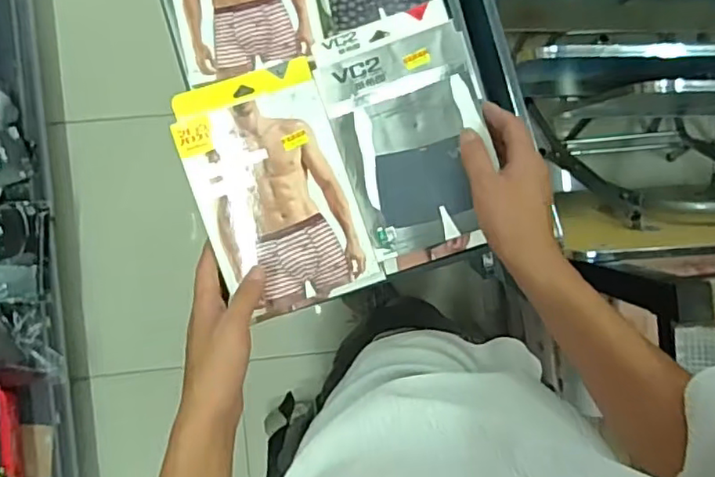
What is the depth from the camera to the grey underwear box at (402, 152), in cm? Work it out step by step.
Edge pixels: (379, 18), (458, 251)
Real size parallel to the image plane: about 22.6 cm
Size in pixels = sqrt((458 - 379)^2 + (251 - 18)^2) = 246 px
Focal length: about 600 px
Depth = focal length * real size / size in pixels = 600 * 22.6 / 246 = 55.1 cm
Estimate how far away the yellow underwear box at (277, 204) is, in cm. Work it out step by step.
Edge pixels: (234, 76), (314, 305)
Real size parallel to the image plane: about 21.9 cm
Size in pixels = sqrt((314 - 234)^2 + (305 - 76)^2) = 243 px
Depth = focal length * real size / size in pixels = 600 * 21.9 / 243 = 54.1 cm
